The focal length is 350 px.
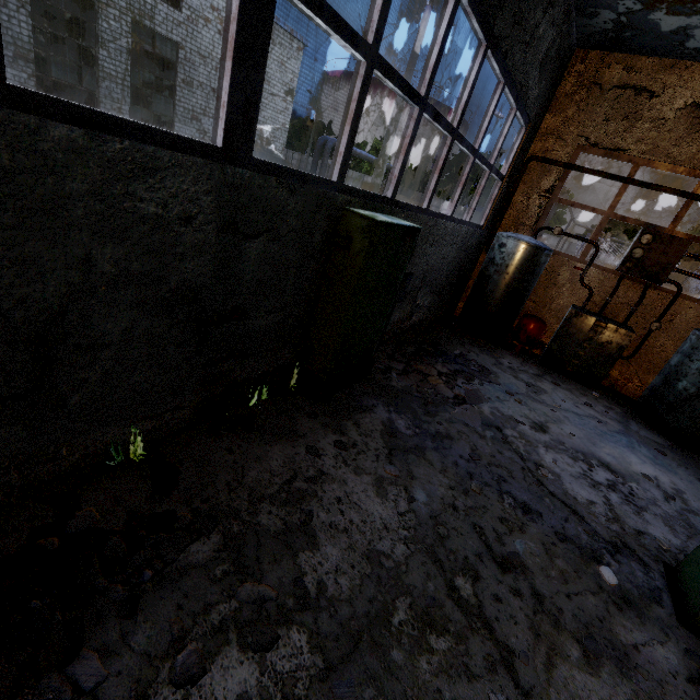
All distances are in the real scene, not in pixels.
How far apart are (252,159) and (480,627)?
165 inches

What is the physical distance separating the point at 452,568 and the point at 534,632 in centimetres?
75

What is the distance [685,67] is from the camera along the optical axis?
7.33 meters

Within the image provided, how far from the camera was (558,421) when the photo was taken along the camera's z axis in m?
6.54

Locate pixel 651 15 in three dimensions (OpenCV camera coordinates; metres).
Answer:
(5.50, -6.10, 6.39)

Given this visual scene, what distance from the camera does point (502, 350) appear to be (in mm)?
9328

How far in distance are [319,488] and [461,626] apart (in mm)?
1619

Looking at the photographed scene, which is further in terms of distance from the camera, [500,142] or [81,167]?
[500,142]

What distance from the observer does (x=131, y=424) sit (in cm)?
307

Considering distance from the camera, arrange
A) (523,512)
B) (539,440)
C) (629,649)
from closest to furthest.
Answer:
(629,649)
(523,512)
(539,440)

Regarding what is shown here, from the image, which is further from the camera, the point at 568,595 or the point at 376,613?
the point at 568,595

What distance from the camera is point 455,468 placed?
4453 mm

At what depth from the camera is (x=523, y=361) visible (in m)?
9.04

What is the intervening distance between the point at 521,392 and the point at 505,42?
5963mm

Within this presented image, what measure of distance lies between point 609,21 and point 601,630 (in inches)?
400

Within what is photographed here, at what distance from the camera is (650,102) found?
7.72 m

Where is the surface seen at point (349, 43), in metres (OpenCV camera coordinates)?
(0.00, -2.67, 3.05)

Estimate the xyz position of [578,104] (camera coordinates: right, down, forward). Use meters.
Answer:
(5.46, -5.88, 8.38)

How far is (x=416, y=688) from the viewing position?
2332mm

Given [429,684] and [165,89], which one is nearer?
[429,684]

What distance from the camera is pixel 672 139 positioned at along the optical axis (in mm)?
7660

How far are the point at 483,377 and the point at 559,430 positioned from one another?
5.41 ft

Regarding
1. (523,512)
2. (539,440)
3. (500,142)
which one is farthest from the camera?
(500,142)
